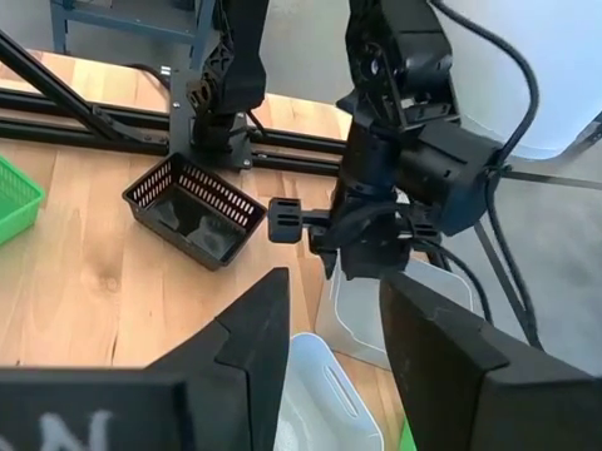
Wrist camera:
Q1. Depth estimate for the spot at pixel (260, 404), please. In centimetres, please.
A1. 7.1 cm

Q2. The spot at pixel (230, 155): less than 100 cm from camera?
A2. yep

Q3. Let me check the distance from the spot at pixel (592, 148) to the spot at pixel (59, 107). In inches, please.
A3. 138.9 in

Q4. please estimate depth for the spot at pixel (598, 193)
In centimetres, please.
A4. 271.6 cm

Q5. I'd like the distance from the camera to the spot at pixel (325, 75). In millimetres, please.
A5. 2367 mm

